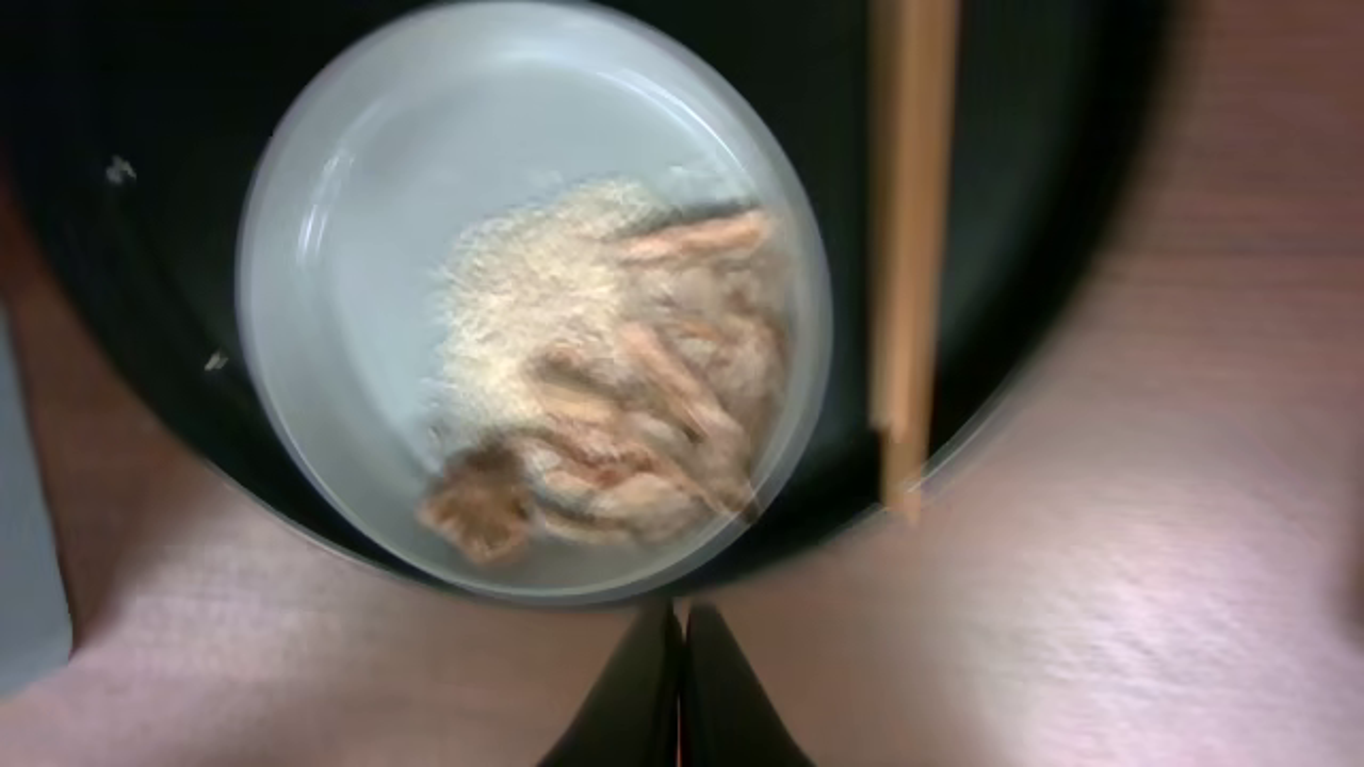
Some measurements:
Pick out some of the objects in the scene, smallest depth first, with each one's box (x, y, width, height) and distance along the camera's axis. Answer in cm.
- wooden chopstick: [872, 0, 85, 516]; 20.0 cm
- shredded meat: [420, 211, 366, 351]; 23.1 cm
- black round tray: [4, 0, 1162, 590]; 24.6 cm

